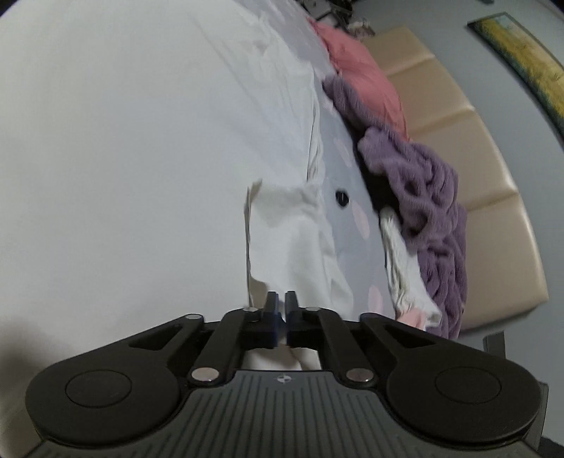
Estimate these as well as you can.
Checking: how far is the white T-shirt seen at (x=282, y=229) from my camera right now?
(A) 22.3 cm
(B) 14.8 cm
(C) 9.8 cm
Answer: (A)
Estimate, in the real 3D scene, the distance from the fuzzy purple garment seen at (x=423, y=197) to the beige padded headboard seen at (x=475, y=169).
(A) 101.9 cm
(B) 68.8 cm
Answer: (B)
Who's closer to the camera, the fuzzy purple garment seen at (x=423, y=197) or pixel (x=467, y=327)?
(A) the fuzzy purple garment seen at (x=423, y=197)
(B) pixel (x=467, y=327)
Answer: (A)
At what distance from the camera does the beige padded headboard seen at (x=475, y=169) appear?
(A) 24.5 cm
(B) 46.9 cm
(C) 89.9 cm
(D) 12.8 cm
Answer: (C)
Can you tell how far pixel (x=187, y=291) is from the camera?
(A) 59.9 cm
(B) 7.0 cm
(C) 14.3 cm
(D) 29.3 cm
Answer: (C)
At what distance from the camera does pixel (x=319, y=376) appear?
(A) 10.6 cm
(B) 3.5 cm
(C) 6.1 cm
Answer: (C)
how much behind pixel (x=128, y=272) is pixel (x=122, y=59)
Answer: 2.0 cm
